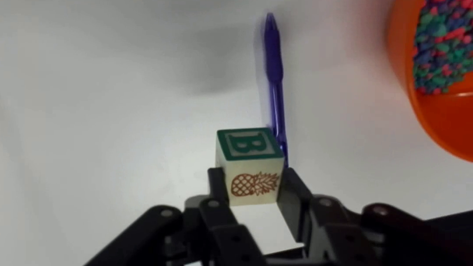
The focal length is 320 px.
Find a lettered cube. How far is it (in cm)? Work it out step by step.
Location: (250, 156)
Opposite edges: (248, 128), (252, 204)
Span in the image = √((252 - 248)² + (204 - 128)²) = 76 px
True span ≈ 4.0 cm
Distance from the camera = focal length · true span / span in the image = 320 · 4.0 / 76 = 16.8 cm
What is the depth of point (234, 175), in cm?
15.8
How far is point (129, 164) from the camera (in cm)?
25.9
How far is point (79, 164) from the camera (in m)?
0.256
